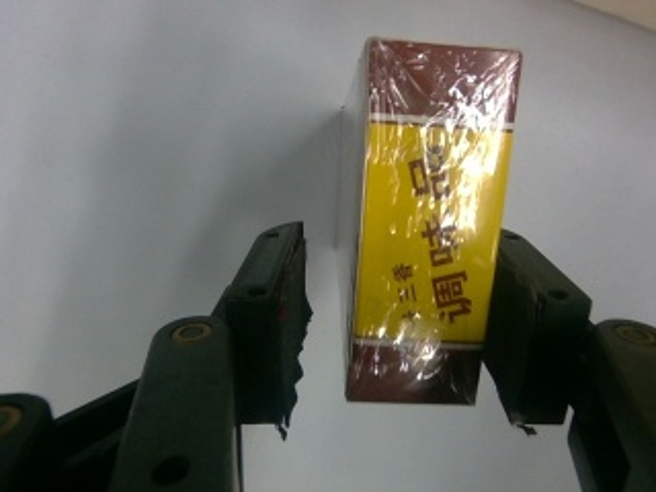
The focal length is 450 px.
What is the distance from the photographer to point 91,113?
0.186 meters

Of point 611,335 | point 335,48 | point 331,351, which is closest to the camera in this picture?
point 611,335

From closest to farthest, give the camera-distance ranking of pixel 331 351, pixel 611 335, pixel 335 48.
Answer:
1. pixel 611 335
2. pixel 335 48
3. pixel 331 351

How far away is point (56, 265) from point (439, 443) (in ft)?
0.641

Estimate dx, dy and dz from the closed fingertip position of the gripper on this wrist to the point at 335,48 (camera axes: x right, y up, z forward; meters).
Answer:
(-0.011, 0.087, 0.065)

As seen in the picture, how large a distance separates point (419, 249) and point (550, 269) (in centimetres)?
3.0

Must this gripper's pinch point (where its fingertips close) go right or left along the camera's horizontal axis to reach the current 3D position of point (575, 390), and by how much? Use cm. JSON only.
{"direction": "right", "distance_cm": 2.7}

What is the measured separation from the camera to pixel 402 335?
7.1 cm

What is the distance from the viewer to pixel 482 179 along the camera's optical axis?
68 mm

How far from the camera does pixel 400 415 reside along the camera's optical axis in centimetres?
21.1

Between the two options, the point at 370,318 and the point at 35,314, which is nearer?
the point at 370,318

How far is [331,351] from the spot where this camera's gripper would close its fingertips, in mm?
102

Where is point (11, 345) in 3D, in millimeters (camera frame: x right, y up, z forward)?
(-145, -46, 208)

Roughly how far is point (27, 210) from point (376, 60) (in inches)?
7.45

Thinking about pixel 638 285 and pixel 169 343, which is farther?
pixel 638 285

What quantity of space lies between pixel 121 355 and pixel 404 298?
0.589 feet

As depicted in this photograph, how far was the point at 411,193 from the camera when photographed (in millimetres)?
68

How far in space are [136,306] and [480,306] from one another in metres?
0.173

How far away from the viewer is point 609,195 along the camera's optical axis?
0.186 meters

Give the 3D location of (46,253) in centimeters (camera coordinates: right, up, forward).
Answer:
(-12.3, -0.3, 19.9)

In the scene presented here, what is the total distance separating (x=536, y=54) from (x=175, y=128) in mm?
150

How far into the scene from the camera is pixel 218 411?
5.7cm

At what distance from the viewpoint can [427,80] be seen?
65mm

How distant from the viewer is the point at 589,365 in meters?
0.068

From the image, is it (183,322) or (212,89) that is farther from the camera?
(212,89)

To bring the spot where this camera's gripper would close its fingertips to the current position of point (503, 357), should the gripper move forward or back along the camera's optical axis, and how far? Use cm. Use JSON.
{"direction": "back", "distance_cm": 3.2}

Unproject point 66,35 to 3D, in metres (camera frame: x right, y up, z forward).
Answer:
(-0.104, 0.084, 0.181)
